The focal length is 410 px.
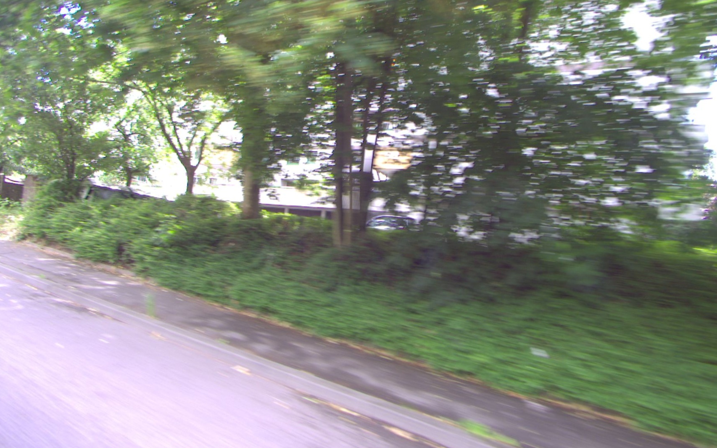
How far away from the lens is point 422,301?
644cm

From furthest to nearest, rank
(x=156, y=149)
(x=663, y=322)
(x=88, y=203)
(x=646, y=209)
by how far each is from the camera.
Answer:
(x=156, y=149) → (x=88, y=203) → (x=646, y=209) → (x=663, y=322)

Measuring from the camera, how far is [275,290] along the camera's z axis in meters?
6.89

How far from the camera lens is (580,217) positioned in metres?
8.17

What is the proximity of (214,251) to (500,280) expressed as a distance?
5.92m

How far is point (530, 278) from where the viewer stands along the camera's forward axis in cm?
664

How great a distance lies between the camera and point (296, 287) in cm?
696

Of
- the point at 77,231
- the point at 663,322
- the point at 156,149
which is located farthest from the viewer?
the point at 156,149

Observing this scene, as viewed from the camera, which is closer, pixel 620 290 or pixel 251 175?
pixel 620 290

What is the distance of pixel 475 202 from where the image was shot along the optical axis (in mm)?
5640

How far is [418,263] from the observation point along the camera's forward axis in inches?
334

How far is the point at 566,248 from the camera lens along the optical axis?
5778 millimetres

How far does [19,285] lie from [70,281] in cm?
72

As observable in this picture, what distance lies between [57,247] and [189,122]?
597cm

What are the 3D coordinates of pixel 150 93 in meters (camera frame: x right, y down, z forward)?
(-2.65, -1.60, 5.24)

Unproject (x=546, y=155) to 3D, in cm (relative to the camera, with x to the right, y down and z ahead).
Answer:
(315, -111, 713)

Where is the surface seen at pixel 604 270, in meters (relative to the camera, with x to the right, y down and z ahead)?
(3.69, 0.67, 6.34)

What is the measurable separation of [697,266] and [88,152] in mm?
13945

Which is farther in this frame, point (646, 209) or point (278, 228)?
point (278, 228)

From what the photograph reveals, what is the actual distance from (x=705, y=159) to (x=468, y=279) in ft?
11.1

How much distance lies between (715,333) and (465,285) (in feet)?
10.1

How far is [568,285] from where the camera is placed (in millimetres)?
6339

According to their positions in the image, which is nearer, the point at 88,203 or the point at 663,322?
the point at 663,322
